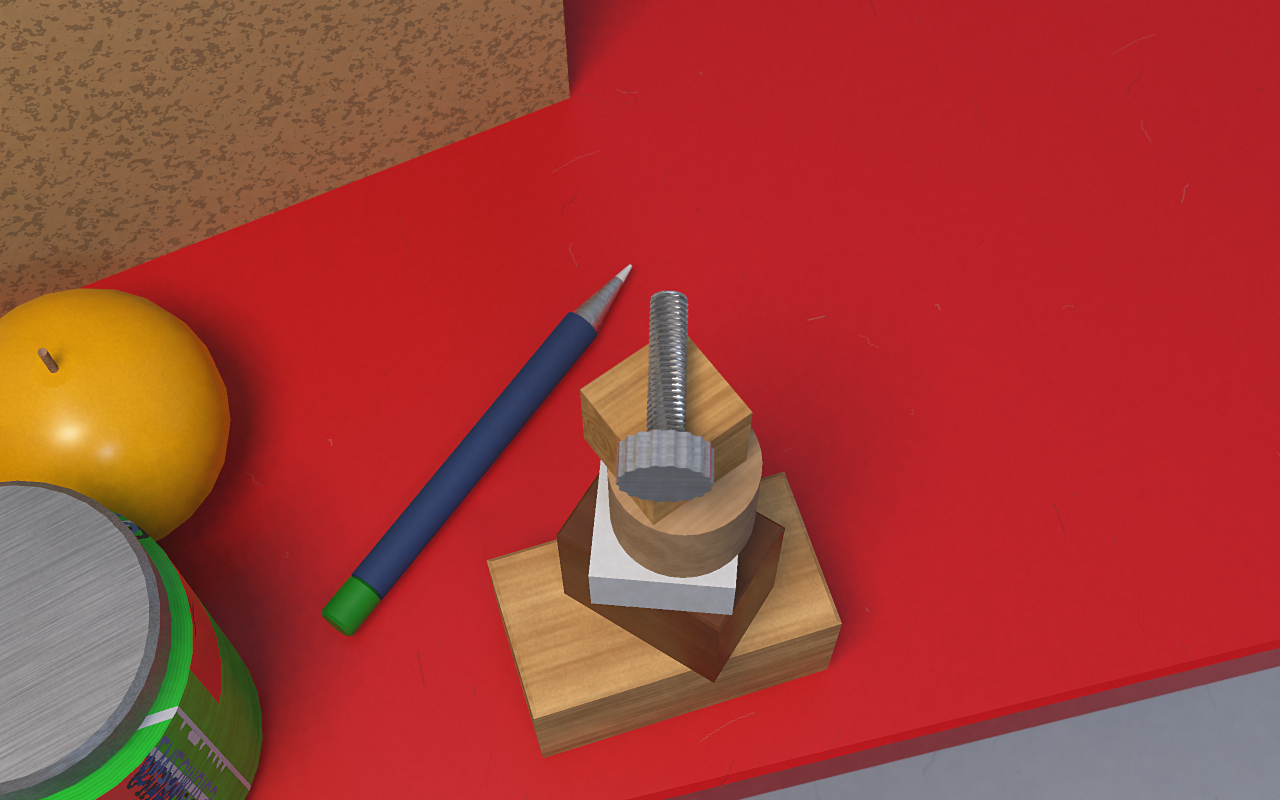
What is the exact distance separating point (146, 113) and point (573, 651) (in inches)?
7.70

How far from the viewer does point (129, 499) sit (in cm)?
48.3

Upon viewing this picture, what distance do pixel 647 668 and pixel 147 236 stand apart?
21.7 cm

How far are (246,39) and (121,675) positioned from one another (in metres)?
0.190

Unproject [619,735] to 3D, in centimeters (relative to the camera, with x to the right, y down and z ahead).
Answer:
(-0.6, 9.5, 50.7)

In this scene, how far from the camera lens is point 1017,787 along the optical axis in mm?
1440

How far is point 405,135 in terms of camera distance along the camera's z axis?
0.574 metres

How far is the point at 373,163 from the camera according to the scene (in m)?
0.579

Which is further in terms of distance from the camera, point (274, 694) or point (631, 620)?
point (274, 694)

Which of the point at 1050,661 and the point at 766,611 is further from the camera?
the point at 1050,661

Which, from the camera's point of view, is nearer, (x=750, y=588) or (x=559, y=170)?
(x=750, y=588)

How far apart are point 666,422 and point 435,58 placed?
231mm

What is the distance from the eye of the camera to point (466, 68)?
0.557 m

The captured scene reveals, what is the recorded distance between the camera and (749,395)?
1.806ft

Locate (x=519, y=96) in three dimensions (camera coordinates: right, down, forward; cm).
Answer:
(-3.9, -9.9, 58.3)

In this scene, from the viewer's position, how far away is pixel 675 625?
44.2 centimetres

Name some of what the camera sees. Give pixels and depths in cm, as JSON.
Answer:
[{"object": "bolt", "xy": [665, 441], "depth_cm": 34.5}]

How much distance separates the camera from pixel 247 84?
51.8cm
